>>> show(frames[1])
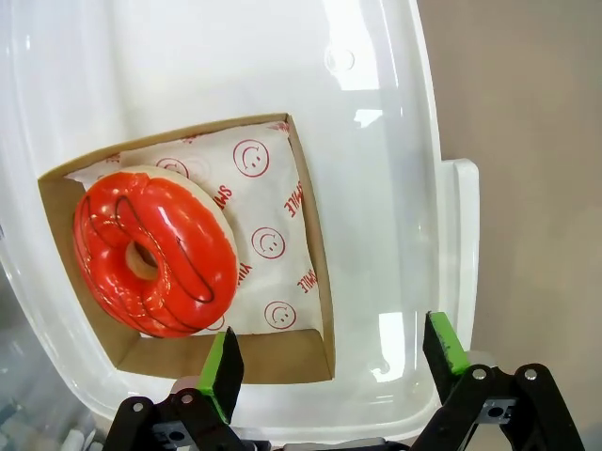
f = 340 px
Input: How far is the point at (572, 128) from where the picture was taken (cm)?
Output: about 13.7 cm
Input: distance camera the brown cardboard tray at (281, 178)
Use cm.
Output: about 15.7 cm
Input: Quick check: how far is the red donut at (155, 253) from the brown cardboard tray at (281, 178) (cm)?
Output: about 6.7 cm
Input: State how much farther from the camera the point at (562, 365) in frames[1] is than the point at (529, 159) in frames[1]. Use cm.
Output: about 4.7 cm
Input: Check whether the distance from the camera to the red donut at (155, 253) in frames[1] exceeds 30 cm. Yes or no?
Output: no
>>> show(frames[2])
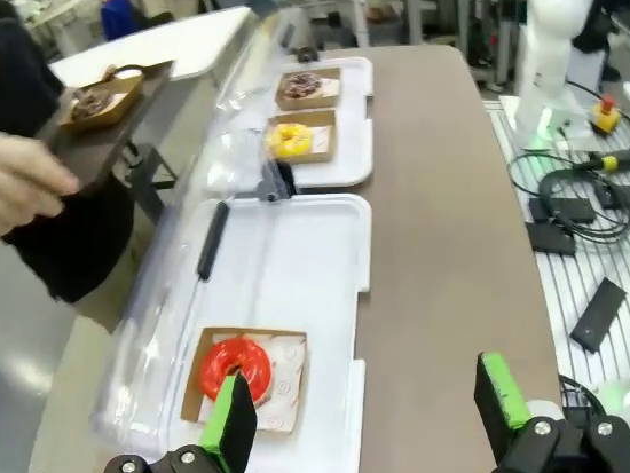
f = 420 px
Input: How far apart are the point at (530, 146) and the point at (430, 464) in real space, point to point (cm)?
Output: about 79.3 cm
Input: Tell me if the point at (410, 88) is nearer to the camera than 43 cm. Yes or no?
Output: no
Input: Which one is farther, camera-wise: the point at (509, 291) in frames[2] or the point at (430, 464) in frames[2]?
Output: the point at (509, 291) in frames[2]
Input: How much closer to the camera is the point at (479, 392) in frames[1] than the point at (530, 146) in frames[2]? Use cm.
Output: 82.3 cm
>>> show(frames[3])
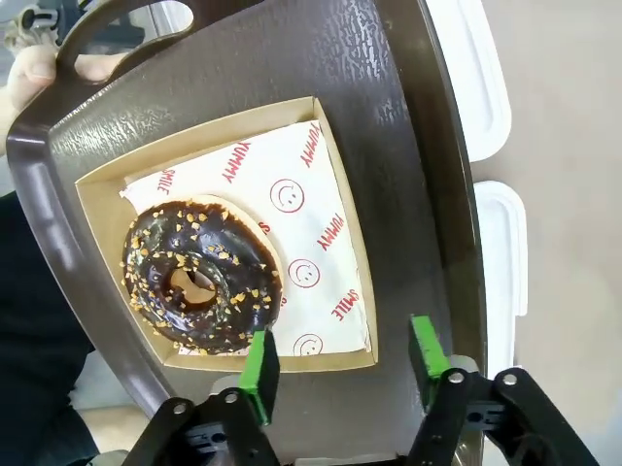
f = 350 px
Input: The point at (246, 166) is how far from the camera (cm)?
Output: about 15.1 cm
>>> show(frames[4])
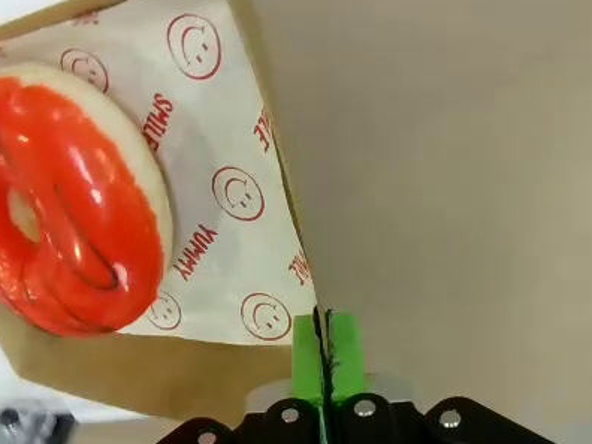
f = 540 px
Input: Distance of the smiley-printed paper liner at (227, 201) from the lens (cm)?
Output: about 15.7 cm
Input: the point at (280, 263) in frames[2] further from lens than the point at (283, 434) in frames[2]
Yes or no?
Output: yes
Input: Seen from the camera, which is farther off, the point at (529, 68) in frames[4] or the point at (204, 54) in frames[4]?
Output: the point at (529, 68) in frames[4]
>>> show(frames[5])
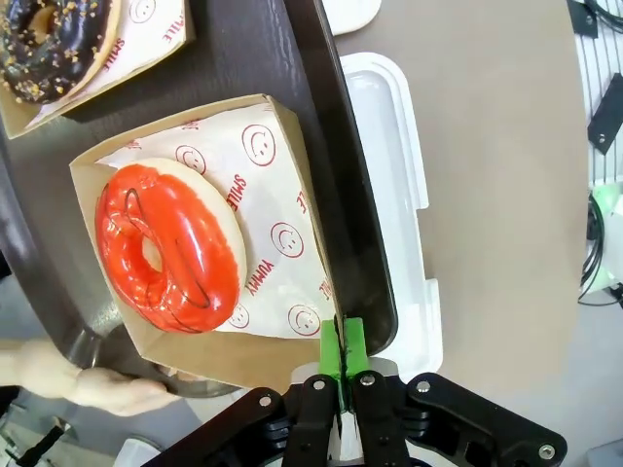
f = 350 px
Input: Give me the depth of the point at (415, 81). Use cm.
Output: about 34.9 cm
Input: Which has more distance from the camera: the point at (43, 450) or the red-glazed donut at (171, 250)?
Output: the point at (43, 450)
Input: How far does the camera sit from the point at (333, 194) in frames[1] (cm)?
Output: about 15.9 cm
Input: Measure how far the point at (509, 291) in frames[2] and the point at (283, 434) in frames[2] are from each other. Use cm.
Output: about 35.1 cm
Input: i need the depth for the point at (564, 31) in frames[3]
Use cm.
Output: about 25.8 cm
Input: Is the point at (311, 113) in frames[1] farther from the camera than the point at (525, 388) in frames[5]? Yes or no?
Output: no
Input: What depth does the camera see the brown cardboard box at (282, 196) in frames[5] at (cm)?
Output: about 14.8 cm
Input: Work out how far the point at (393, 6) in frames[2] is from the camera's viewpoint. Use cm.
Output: about 278.1 cm
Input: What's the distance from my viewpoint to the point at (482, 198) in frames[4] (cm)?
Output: about 27.5 cm
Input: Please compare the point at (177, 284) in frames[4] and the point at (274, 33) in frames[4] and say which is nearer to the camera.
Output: the point at (177, 284) in frames[4]
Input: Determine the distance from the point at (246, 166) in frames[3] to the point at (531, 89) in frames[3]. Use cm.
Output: about 32.4 cm
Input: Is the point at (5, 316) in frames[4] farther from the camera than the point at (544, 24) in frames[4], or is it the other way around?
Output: the point at (544, 24) in frames[4]
